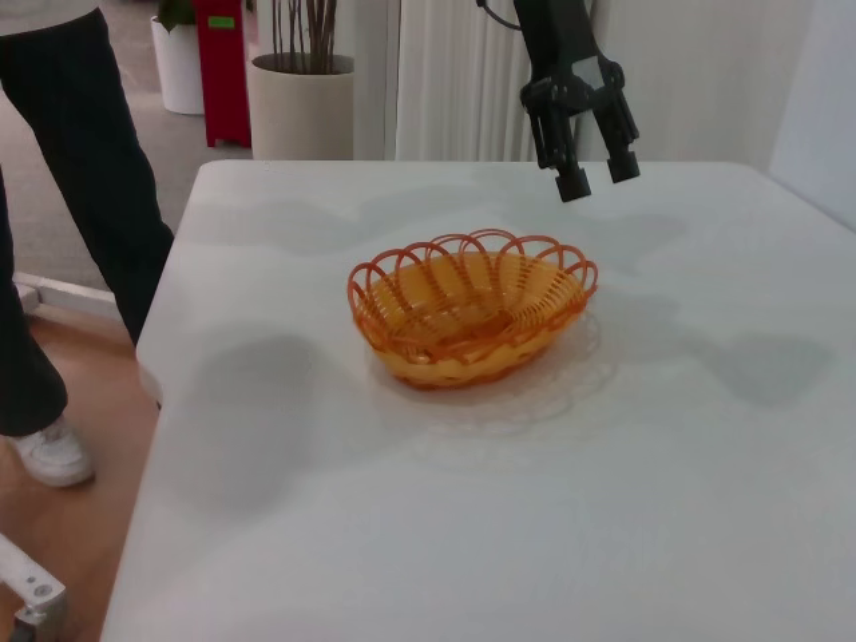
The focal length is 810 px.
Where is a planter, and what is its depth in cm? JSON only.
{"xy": [301, 114], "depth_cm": 231.5}
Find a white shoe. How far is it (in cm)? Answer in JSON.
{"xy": [55, 458], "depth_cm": 152.5}
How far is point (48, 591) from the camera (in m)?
1.21
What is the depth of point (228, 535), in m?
0.36
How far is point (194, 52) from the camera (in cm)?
321.4
